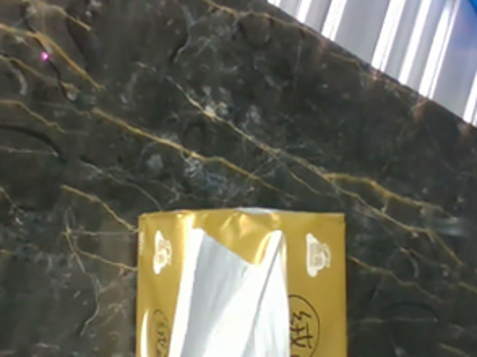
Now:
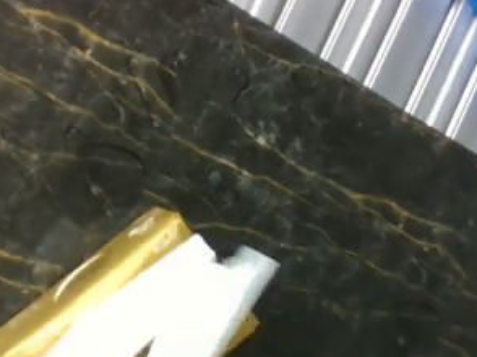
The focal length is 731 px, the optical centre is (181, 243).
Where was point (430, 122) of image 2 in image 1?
[403, 79]
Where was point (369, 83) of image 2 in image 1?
[330, 33]
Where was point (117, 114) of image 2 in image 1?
[16, 84]
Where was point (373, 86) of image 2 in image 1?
[336, 38]
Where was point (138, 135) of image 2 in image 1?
[48, 111]
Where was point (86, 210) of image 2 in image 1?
out of view
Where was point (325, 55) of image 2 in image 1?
out of view
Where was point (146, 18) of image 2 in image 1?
out of view
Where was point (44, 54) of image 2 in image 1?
out of view
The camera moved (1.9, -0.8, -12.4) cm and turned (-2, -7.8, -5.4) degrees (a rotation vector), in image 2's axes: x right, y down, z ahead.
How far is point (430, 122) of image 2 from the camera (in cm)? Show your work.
In image 1: (403, 79)
Lens distortion: small
Without the rotation = (403, 79) rotated by (2, 7.8, 5.4) degrees = (536, 70)
Shift in x = 536 - 430 = 106 px
Pixels from centre = 536 - 181 = 355 px
Depth = (focal length * move right - pixels from centre * move ahead) / shift = (731 * 1.9 - 355 * (-12.4)) / 106 = (1388.9 - (-4402)) / 106 = 5790.9 / 106 = 54.6 cm
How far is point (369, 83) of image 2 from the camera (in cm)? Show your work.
In image 1: (330, 33)
Lens distortion: small
Without the rotation = (330, 33) rotated by (2, 7.8, 5.4) degrees = (461, 17)
Shift in x = 461 - 369 = 92 px
Pixels from centre = 461 - 181 = 280 px
Depth = (focal length * move right - pixels from centre * move ahead) / shift = (731 * 1.9 - 280 * (-12.4)) / 92 = (1388.9 - (-3472)) / 92 = 4860.9 / 92 = 52.8 cm
